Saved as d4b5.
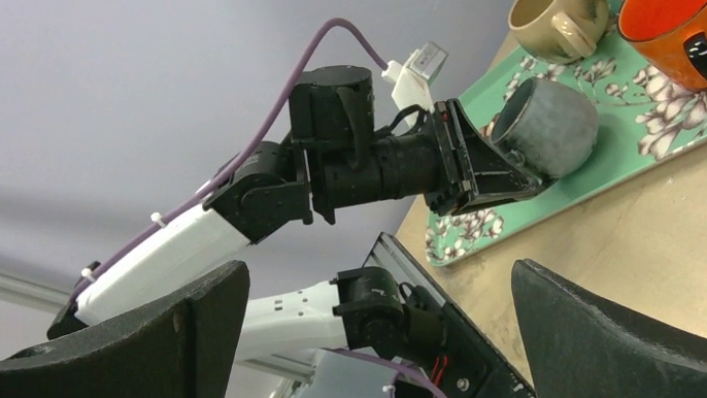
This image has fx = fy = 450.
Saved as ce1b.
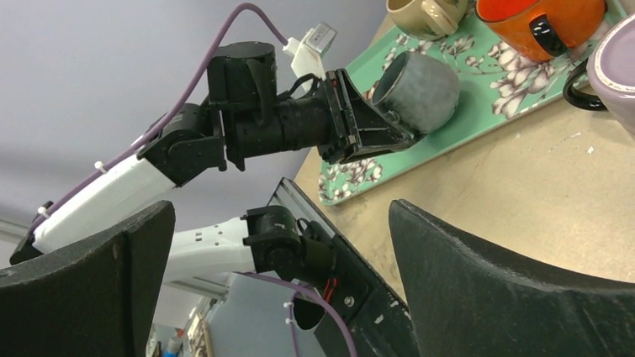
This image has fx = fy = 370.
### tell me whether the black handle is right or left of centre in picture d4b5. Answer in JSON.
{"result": "right"}

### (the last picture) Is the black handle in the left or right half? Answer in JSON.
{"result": "right"}

